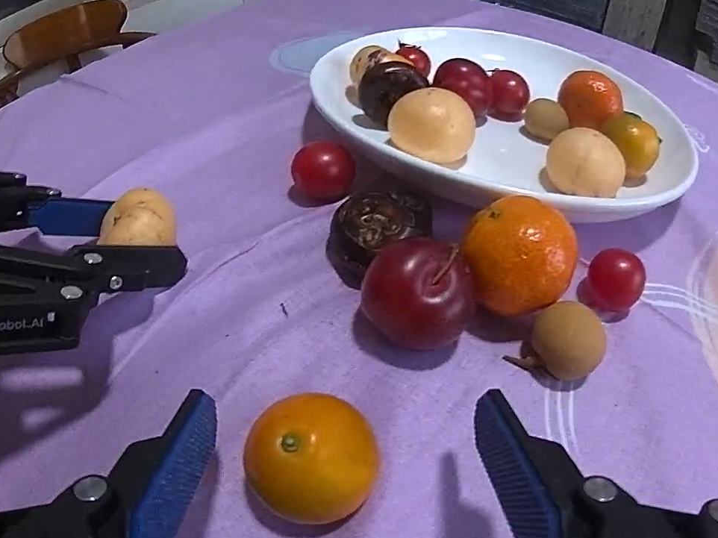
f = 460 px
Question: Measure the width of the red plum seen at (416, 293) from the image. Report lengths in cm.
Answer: approx. 3.9 centimetres

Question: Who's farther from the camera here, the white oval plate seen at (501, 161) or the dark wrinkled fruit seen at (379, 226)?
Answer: the white oval plate

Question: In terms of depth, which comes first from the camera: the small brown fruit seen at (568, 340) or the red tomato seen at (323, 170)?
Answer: the small brown fruit

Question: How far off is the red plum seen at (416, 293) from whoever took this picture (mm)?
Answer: approx. 148 millimetres

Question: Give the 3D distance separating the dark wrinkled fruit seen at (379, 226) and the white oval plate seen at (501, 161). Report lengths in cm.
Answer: approx. 10.5 centimetres

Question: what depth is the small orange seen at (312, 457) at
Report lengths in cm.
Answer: approx. 10.8 centimetres

